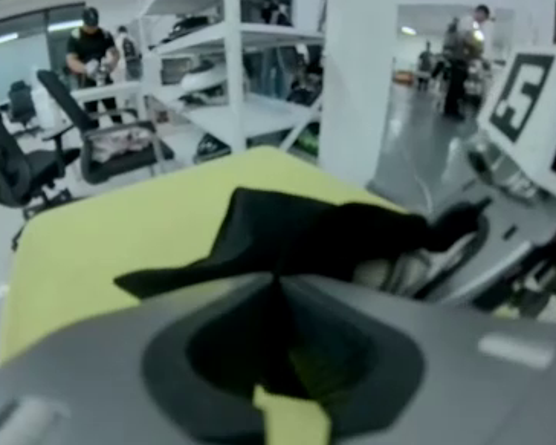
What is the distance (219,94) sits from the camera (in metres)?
1.20

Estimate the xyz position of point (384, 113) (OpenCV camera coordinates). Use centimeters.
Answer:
(52.5, -50.3, 97.1)

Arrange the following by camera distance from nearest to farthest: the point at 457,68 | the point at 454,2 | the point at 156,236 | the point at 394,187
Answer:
the point at 156,236
the point at 394,187
the point at 457,68
the point at 454,2

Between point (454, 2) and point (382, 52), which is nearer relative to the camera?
point (382, 52)

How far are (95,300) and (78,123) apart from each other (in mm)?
1025

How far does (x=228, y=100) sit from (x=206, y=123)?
35.0 cm

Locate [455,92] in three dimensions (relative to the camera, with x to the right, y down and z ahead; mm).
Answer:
(2481, -1616, 2346)

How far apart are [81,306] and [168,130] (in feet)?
9.23

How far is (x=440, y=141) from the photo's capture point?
180.8 cm

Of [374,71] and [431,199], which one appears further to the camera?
[431,199]

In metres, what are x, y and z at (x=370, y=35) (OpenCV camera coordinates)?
(0.378, -0.707, 0.672)

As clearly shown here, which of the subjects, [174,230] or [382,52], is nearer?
[174,230]

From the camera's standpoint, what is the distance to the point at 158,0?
106.6 centimetres

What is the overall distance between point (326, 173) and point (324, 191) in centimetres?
7.2

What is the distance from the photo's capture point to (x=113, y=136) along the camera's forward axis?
102.0cm

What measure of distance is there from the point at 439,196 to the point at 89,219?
4.841ft

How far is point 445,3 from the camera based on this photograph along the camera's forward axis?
3.18 metres

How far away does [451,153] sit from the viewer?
5.234ft

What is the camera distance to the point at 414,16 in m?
3.85

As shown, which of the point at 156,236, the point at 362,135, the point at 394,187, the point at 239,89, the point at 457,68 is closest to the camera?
the point at 156,236

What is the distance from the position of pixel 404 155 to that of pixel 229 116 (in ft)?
4.27

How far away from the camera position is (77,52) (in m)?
1.42

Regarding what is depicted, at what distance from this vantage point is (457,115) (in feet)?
8.31
